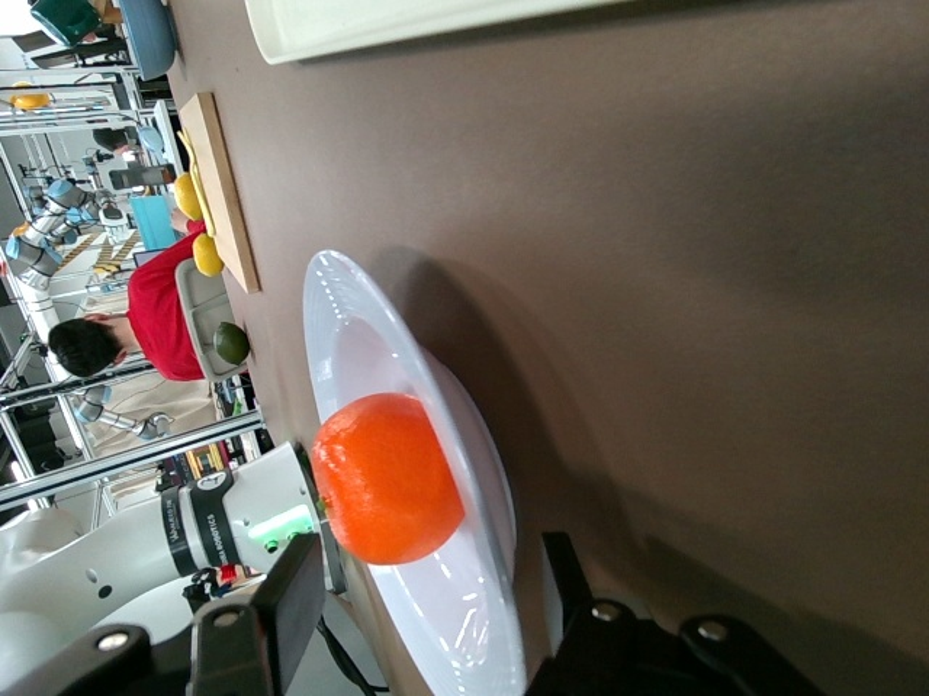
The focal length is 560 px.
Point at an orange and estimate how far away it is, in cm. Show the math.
Location: (388, 493)
Edges: (353, 402), (413, 559)
Apparent size = sqrt((413 - 353)^2 + (559 - 402)^2) = 168 px
Physical size ≈ 6.2 cm
Depth = focal length * physical size / apparent size = 560 * 6.2 / 168 = 20.7 cm
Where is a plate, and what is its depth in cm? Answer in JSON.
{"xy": [450, 605], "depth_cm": 26.4}
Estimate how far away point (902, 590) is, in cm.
9.3
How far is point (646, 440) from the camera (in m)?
0.140
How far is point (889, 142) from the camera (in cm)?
7.8
